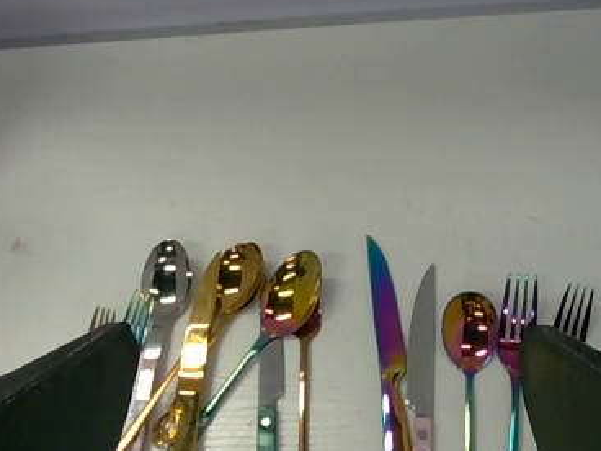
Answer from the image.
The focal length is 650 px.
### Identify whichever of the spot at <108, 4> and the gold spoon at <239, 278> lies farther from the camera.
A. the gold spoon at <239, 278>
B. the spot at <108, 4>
B

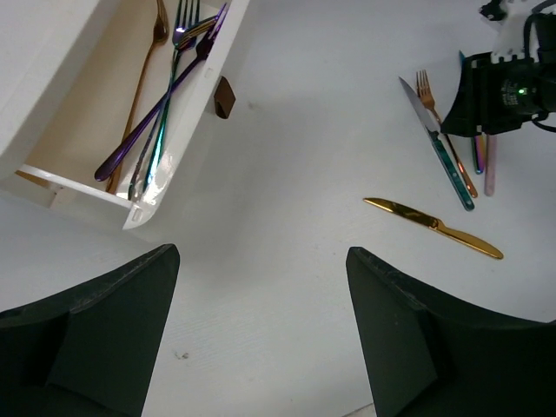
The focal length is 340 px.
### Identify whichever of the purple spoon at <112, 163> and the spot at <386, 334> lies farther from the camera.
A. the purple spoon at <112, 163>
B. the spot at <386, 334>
A

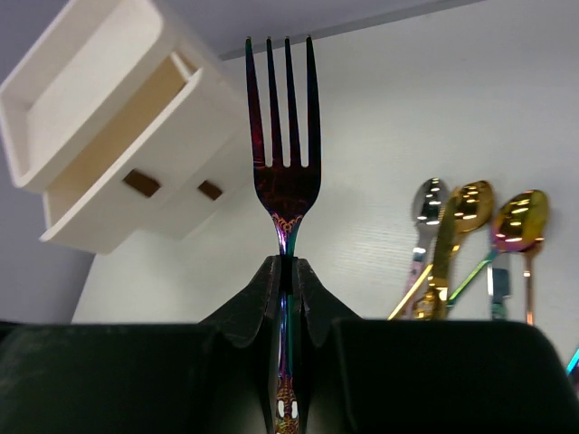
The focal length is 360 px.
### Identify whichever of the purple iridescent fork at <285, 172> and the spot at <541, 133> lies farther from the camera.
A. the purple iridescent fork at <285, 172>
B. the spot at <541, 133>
B

